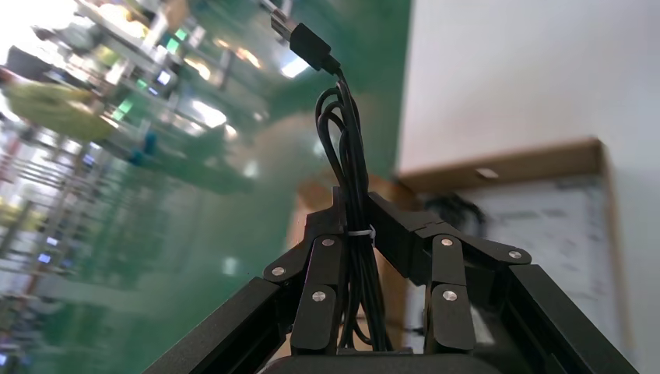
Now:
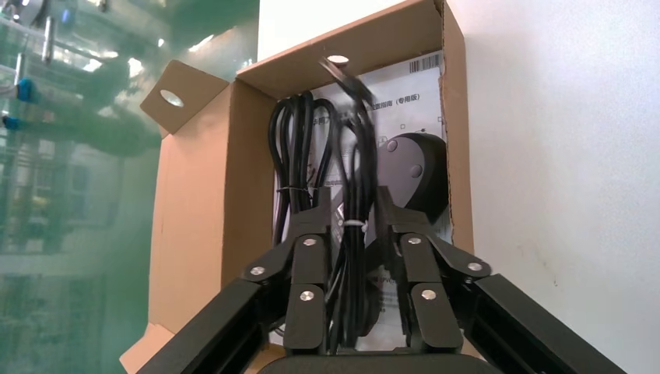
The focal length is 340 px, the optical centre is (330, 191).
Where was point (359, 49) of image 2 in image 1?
[512, 169]
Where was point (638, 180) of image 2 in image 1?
out of view
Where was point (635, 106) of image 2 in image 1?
out of view
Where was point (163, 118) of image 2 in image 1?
[307, 197]
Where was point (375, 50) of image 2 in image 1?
[526, 170]
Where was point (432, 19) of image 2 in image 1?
[587, 154]
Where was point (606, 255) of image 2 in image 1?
out of view
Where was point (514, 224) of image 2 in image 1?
out of view
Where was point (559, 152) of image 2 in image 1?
out of view
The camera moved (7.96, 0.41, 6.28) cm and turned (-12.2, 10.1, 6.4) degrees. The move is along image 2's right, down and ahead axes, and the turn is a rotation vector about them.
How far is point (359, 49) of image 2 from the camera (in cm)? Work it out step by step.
Same point in image 1: (512, 169)
Lens distortion: small
Without the rotation = (512, 169) rotated by (12.2, -10.1, -6.4) degrees = (439, 82)
Parallax in x = 439 - 359 = 80 px
Pixels from centre = 439 - 330 = 109 px
Depth = (focal length * move right - pixels from centre * move ahead) / parallax = (340 * 7.96 - 109 * 6.28) / 80 = (2706.4 - 684.52) / 80 = 2021.88 / 80 = 25.3 cm
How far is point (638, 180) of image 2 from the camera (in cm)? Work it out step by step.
Same point in image 1: out of view, so can't triangulate
Depth by eye: about 17.4 cm
